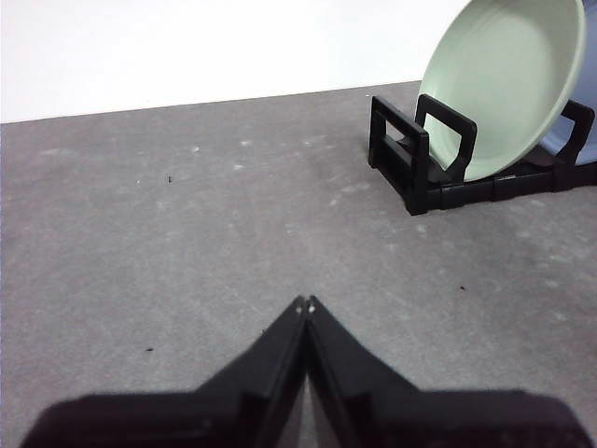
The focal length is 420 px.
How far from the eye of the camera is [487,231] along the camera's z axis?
0.363 m

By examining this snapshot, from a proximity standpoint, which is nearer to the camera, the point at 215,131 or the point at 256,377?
the point at 256,377

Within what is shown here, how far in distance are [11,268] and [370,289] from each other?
283 mm

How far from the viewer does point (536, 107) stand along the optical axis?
35.9 centimetres

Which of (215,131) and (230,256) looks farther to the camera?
(215,131)

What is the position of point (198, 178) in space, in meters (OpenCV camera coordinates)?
(-0.117, -0.050, 0.462)

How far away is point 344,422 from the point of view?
0.243 feet

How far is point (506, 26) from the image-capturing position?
0.408 metres

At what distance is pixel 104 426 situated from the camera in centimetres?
5.2

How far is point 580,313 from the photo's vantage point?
27.9 cm

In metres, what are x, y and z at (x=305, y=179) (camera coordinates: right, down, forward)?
(0.000, -0.048, 0.454)

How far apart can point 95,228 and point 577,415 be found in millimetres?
381

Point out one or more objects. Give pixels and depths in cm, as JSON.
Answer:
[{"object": "green plate", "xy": [508, 79], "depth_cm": 39.7}]

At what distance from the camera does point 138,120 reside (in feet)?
2.048

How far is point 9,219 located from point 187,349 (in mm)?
259

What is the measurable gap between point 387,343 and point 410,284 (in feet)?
0.199

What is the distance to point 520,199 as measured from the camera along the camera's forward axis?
15.99 inches

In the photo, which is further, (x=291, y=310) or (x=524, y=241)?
(x=524, y=241)
